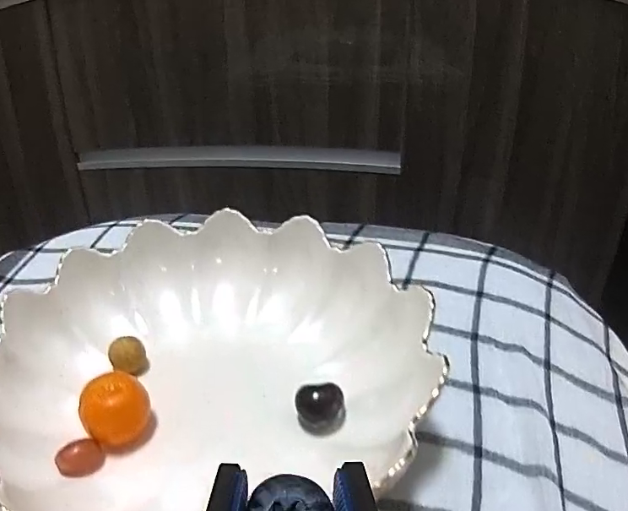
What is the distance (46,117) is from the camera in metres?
0.856

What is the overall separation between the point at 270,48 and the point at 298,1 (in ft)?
0.289

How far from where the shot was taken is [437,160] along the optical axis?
0.824 m

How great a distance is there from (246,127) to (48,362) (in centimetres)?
59.5

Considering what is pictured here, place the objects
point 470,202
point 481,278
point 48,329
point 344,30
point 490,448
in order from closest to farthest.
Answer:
1. point 490,448
2. point 48,329
3. point 481,278
4. point 344,30
5. point 470,202

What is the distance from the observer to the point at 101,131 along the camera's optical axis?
2.837 ft

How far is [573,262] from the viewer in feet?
2.879

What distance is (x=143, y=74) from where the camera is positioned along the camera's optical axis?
2.633 feet

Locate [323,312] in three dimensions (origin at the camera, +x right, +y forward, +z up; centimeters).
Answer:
(0.7, 36.5, -4.0)

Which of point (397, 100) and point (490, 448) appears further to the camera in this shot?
point (397, 100)

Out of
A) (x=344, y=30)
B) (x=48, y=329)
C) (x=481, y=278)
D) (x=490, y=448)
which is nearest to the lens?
(x=490, y=448)

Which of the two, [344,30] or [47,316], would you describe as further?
[344,30]

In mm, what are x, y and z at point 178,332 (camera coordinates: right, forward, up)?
(-100, 374, -56)

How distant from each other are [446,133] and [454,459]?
619 millimetres

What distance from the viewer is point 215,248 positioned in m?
0.398

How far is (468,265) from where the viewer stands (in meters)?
0.451

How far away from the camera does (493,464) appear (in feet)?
0.898

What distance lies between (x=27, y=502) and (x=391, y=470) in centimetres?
17.6

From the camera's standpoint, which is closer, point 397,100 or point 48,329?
point 48,329

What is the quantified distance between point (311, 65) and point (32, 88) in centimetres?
50.8

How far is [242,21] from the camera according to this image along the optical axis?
0.742 metres

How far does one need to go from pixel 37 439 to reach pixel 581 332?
39.6cm

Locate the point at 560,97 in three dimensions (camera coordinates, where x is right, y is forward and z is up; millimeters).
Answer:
(384, 732, 260)
